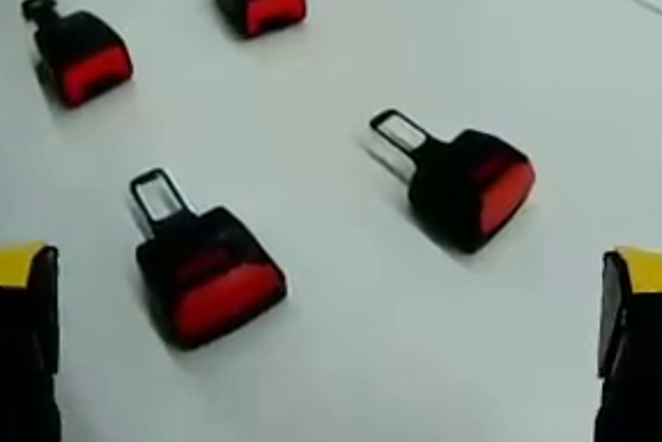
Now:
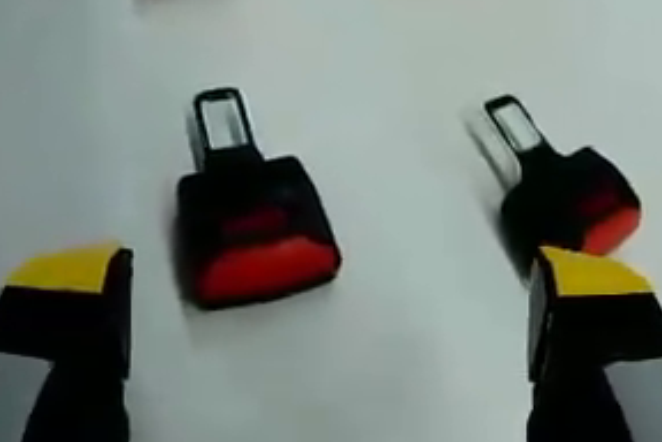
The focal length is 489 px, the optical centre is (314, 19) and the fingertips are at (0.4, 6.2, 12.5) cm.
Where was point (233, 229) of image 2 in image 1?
[186, 273]
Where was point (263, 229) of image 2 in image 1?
[210, 266]
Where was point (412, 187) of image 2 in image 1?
[327, 206]
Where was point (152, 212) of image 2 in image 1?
[121, 281]
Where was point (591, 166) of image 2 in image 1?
[475, 144]
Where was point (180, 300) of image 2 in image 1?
[164, 344]
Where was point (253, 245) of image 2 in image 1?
[207, 281]
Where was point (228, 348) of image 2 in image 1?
[212, 377]
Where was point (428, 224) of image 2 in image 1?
[350, 231]
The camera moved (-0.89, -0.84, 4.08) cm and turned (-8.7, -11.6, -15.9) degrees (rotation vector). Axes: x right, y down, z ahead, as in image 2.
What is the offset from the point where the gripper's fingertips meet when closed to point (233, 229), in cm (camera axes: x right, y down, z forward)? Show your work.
Same point in image 1: (186, 273)
Lens distortion: too large to triangulate
Depth: about 14.7 cm
Right of the camera: about -2.6 cm
Down from the camera: about 6.8 cm
Offset = (right, down, depth) - fingertips = (-2.6, 6.8, 14.7) - (0.4, 6.2, 12.5) = (-3.0, 0.6, 2.2) cm
Between the fingers? no
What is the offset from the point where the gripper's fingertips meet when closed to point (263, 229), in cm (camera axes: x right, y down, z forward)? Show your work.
Same point in image 1: (210, 266)
Lens distortion: too large to triangulate
Depth: about 14.9 cm
Right of the camera: about -1.7 cm
Down from the camera: about 6.8 cm
Offset = (right, down, depth) - fingertips = (-1.7, 6.8, 14.9) - (0.4, 6.2, 12.5) = (-2.1, 0.6, 2.4) cm
Between the fingers? no
